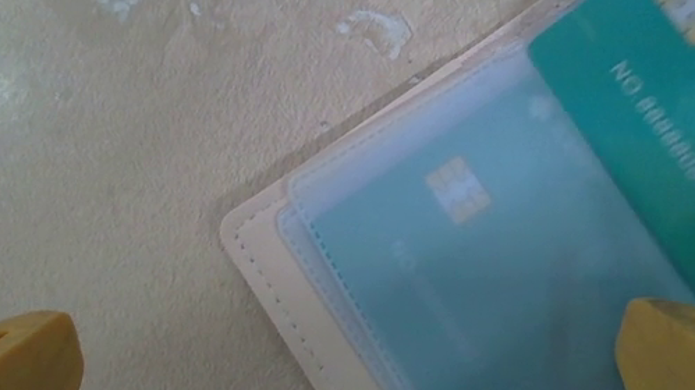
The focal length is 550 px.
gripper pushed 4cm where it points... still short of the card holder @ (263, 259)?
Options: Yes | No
No

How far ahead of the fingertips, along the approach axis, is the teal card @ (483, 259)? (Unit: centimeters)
1.2cm

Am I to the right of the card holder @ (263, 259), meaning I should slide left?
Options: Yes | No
Yes

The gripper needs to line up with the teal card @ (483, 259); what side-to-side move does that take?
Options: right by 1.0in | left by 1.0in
right by 1.0in

